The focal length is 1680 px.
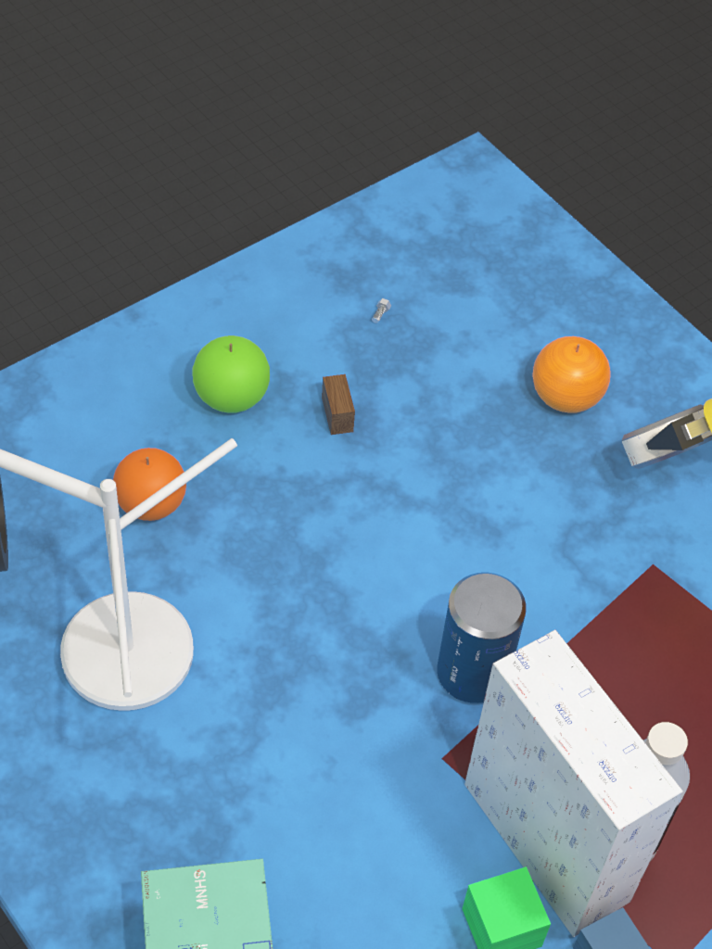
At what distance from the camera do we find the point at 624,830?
1219 millimetres

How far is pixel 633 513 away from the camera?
1.636 meters

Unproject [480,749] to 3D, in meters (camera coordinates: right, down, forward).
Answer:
(0.103, 0.226, 1.385)

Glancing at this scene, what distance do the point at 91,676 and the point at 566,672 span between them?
1.459ft

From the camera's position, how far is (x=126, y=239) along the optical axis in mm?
2783

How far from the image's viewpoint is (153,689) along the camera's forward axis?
1.480 meters

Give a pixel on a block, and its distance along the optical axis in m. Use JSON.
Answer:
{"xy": [337, 404], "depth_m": 1.655}

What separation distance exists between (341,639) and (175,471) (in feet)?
0.728

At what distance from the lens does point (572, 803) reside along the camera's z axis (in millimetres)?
1264

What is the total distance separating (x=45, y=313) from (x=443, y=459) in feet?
3.920

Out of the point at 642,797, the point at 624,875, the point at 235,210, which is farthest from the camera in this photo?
the point at 235,210

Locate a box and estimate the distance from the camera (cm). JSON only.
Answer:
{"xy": [568, 782], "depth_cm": 125.3}

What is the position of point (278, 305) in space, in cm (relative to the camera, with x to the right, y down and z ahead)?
(-8.2, -17.8, 177.2)

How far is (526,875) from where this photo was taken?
135.7cm

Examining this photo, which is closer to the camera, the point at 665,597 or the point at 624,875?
the point at 624,875

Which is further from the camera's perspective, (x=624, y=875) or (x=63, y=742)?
(x=63, y=742)

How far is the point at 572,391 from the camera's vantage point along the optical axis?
1656 mm

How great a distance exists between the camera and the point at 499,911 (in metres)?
1.338

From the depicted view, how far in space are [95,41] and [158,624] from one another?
1.830m
